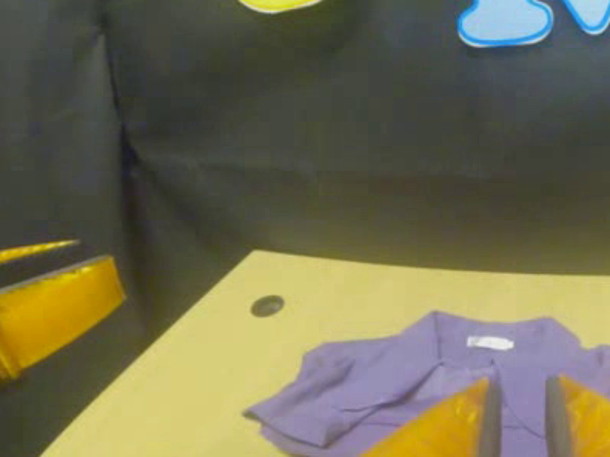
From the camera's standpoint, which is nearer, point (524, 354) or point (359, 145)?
point (524, 354)

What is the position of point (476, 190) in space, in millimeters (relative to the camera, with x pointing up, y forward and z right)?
(59, 640, 232)

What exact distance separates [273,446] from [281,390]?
0.333ft

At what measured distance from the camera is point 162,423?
606 mm

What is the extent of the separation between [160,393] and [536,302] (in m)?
0.553

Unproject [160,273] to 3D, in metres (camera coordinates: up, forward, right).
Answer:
(-0.129, 1.221, -0.372)

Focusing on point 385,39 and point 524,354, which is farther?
point 385,39

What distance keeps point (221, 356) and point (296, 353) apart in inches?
4.79

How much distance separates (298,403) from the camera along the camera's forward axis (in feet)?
1.891

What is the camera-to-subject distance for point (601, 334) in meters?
0.506

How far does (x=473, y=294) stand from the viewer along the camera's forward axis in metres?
0.670

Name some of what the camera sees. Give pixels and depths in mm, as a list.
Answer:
- garment [393,388]: 551 mm

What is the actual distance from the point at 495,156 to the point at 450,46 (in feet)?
0.559

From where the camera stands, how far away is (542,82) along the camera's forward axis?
1.628 feet

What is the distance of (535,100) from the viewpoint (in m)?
0.515

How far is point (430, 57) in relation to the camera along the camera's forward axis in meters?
0.576

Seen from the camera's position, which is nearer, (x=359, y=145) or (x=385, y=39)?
(x=385, y=39)

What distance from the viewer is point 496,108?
21.81 inches
